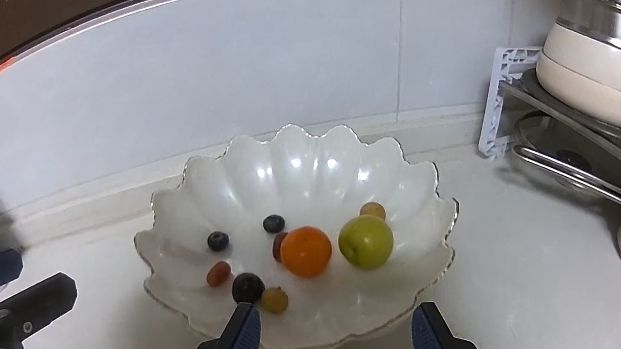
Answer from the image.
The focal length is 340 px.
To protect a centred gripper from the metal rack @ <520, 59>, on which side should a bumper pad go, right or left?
right

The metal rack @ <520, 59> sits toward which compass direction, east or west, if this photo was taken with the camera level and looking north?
east

